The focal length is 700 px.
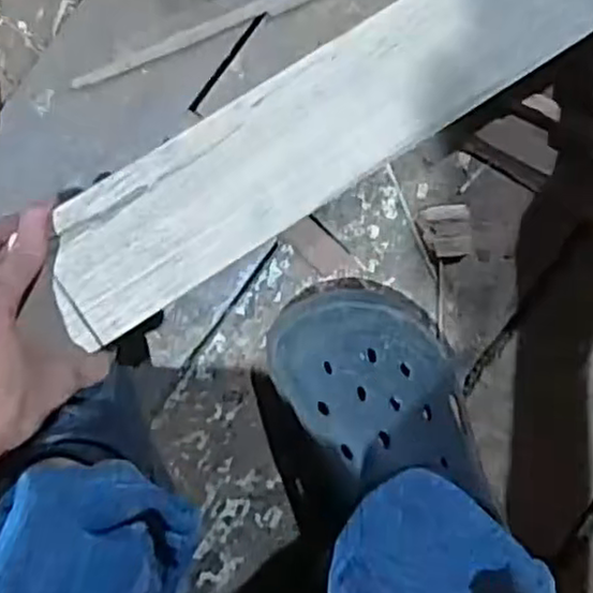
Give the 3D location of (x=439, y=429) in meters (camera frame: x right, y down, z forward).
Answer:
(0.097, 0.086, 0.487)

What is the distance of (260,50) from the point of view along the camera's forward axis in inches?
18.80

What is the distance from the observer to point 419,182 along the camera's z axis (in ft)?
1.652

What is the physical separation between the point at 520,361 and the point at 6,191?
39.4 centimetres

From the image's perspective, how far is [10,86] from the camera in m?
0.482

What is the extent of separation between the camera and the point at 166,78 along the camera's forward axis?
47.9cm

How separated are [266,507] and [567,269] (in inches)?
11.27

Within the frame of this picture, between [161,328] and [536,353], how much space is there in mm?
281

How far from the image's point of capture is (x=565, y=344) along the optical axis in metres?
0.537

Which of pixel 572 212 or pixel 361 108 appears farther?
pixel 572 212

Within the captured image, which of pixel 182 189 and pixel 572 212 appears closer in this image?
pixel 182 189

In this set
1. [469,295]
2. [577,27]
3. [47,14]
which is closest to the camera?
[577,27]

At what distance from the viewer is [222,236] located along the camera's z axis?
1.410 ft

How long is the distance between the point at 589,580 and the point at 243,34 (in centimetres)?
49.1

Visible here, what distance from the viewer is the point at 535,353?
1.767 feet

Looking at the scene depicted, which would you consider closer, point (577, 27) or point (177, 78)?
point (577, 27)

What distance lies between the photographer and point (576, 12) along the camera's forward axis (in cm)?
42.3

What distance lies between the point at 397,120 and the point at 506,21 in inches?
3.89

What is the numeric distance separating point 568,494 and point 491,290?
0.169 metres

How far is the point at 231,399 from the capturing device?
538 millimetres

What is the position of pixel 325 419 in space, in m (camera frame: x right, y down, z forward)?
(0.020, 0.077, 0.477)

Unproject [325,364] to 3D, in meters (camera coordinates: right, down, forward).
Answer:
(0.020, 0.042, 0.479)

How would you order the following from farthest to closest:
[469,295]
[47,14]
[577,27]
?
[469,295] → [47,14] → [577,27]
